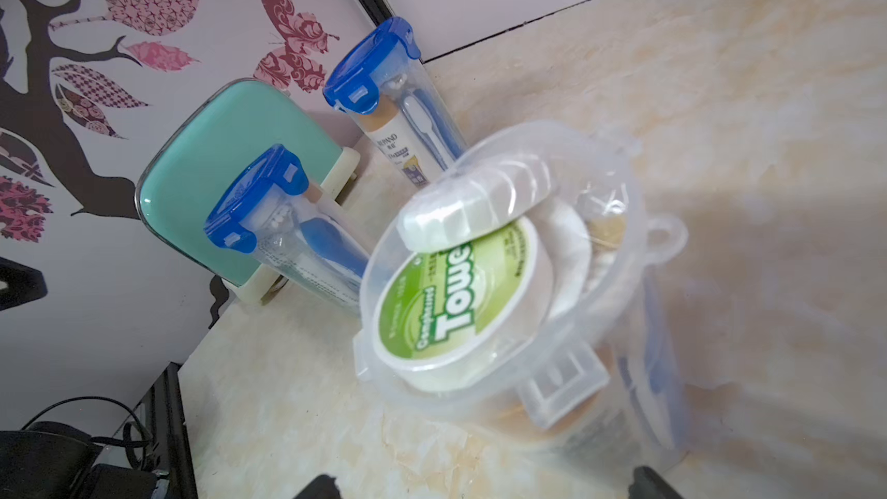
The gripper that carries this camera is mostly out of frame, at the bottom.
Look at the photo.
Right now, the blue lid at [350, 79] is 29 centimetres from the gripper tips.
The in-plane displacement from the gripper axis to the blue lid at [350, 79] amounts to 11 centimetres left and 11 centimetres up.
